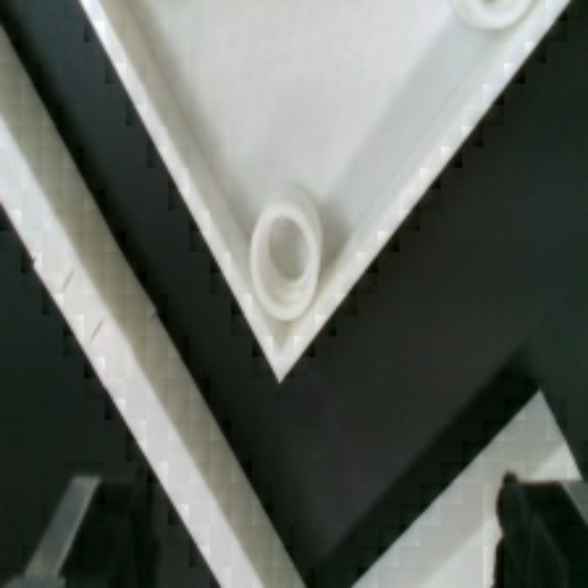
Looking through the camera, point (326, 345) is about 8.9 inches away.
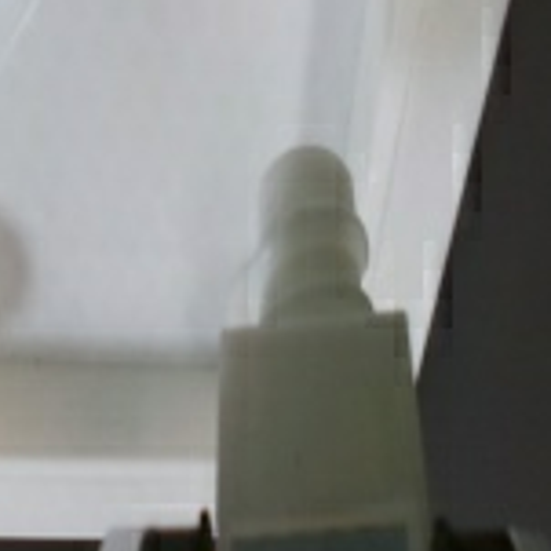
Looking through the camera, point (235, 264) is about 7.9 inches away.
